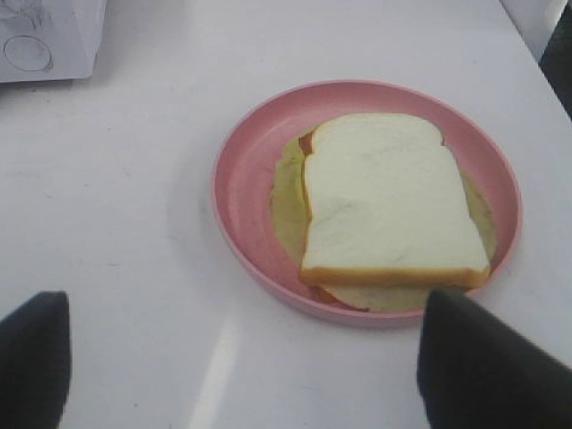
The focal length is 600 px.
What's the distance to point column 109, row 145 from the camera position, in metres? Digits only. 0.475
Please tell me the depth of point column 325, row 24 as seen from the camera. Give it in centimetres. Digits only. 57.8
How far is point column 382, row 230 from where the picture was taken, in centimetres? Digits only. 37.2
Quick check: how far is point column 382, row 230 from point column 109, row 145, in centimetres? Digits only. 23.5
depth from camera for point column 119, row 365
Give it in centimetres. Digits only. 36.9
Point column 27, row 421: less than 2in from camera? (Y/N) N
